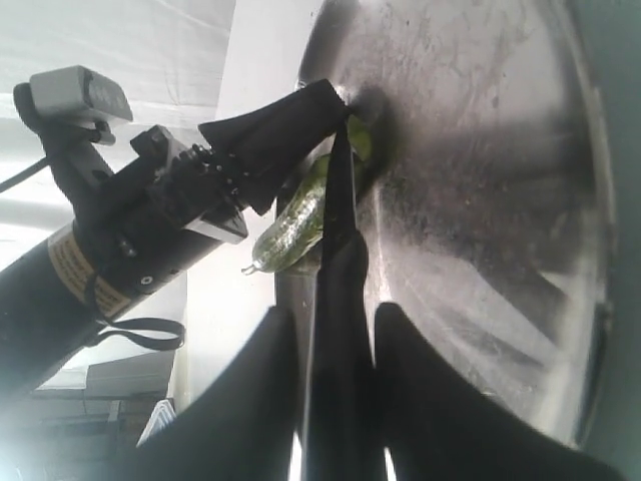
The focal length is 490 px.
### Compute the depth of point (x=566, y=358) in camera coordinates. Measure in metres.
I'd say 0.125 metres.

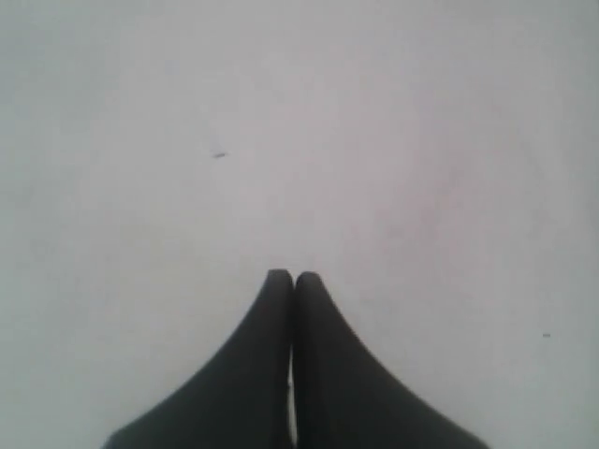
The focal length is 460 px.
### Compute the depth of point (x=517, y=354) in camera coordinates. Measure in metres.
I'd say 0.251 metres.

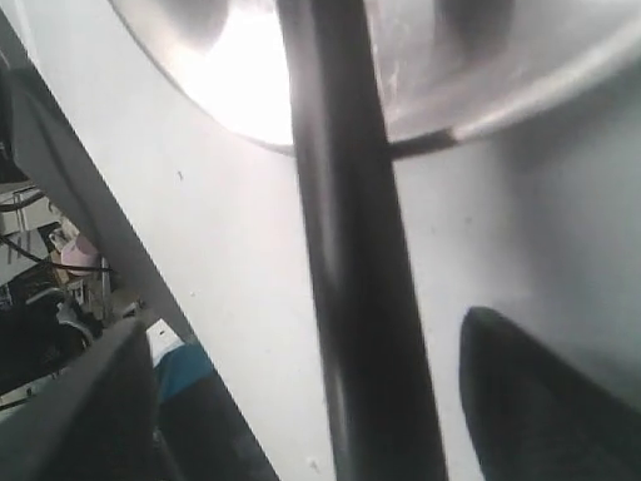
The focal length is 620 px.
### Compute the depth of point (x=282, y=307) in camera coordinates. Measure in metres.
I'd say 0.207 metres.

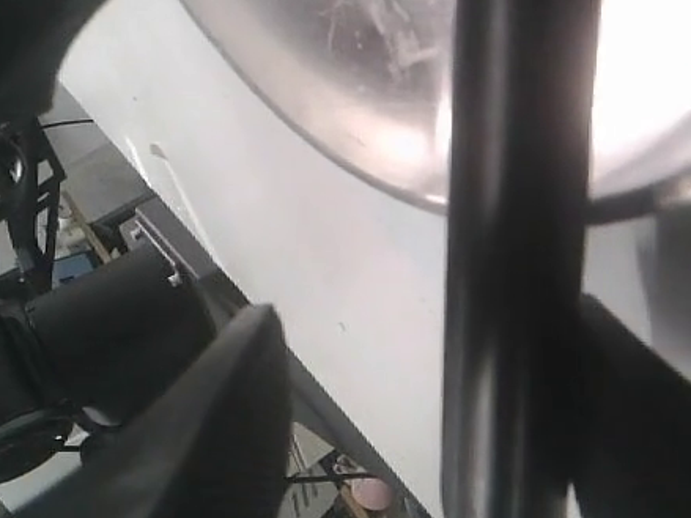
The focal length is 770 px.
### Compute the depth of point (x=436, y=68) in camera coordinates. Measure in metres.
I'd say 0.143 metres.

